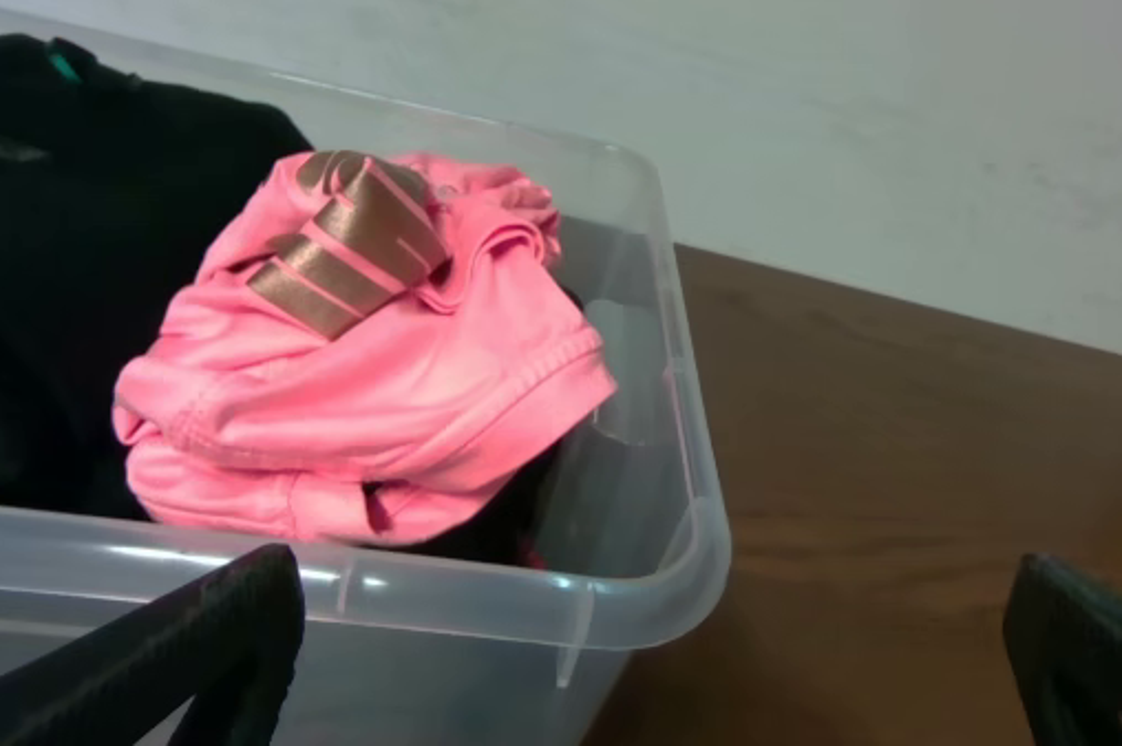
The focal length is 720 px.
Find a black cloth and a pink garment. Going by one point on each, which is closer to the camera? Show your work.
Black cloth: pixel (111, 164), depth ~ 21.6 cm
Pink garment: pixel (272, 416), depth ~ 16.0 cm
Compare the depths: 16.0 < 21.6
Closer: pink garment
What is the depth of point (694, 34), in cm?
51.9
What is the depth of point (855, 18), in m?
0.512
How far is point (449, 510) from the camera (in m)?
0.178
